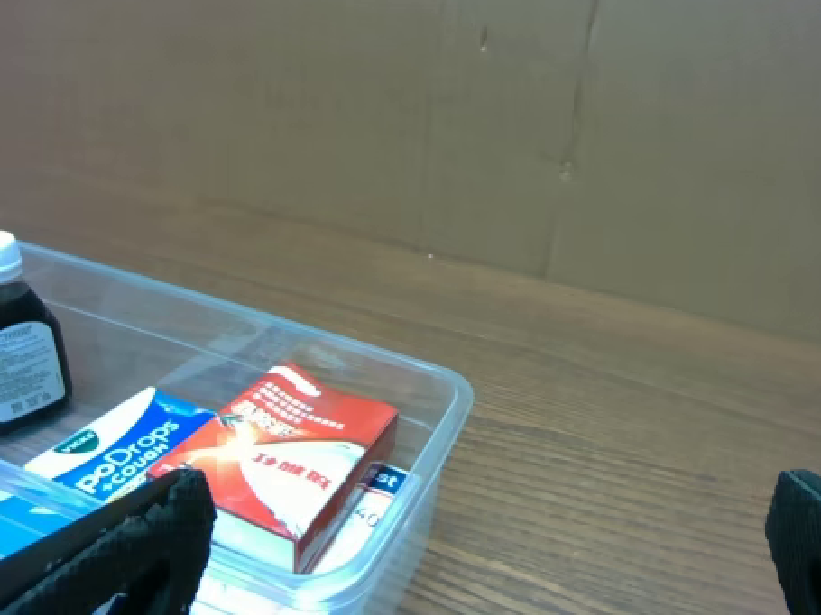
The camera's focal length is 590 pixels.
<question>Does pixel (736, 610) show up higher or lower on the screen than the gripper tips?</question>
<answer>In the picture, pixel (736, 610) appears lower than the gripper tips.</answer>
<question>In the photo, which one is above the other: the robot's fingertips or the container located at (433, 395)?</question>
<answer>In the photo, the container located at (433, 395) is above the robot's fingertips.</answer>
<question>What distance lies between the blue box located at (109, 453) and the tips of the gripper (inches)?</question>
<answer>10.8 inches from the fingertips.</answer>
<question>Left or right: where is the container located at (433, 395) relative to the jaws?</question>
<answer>Pretty sure it's left.</answer>
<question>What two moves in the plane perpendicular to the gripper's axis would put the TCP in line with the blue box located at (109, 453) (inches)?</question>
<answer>The in-plane displacement from the gripper axis to the blue box located at (109, 453) amounts to 7.4 inches left and 4.9 inches down.</answer>
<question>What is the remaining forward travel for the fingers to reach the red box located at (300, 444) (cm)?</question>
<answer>Something like 13.4 centimeters.</answer>
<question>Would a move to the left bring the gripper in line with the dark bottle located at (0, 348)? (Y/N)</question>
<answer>Y.</answer>
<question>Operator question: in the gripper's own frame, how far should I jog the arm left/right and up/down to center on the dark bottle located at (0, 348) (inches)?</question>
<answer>The alignment correction needed for the dark bottle located at (0, 348) in gripper coordinates is 10.3 inches left and 3.5 inches down.</answer>
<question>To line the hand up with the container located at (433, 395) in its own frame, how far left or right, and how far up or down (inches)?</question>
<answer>To line the gripper up with the container located at (433, 395) in its own frame, it should move 1.0 inches left and 3.7 inches down.</answer>
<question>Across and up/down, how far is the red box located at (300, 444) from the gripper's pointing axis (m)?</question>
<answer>To center the red box located at (300, 444) on the tool axis, the gripper moves 0.081 meters left and 0.099 meters down.</answer>
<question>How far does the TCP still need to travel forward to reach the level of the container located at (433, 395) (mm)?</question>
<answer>166 millimeters more.</answer>
